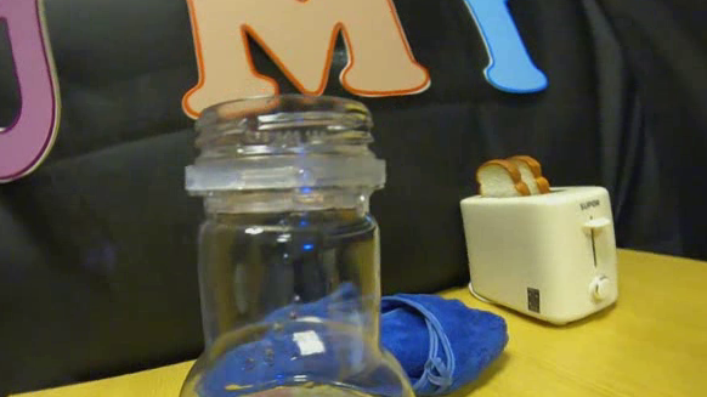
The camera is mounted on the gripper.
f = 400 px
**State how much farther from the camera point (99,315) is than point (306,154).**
around 32.5 centimetres

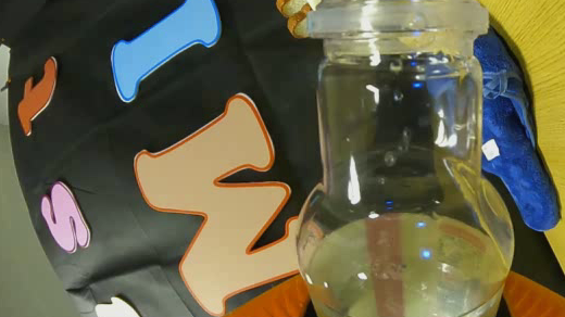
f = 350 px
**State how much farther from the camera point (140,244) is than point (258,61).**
around 10.1 centimetres

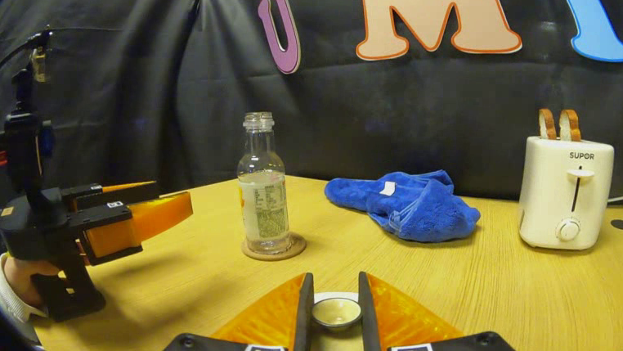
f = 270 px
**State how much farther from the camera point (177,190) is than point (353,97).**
around 21.6 centimetres

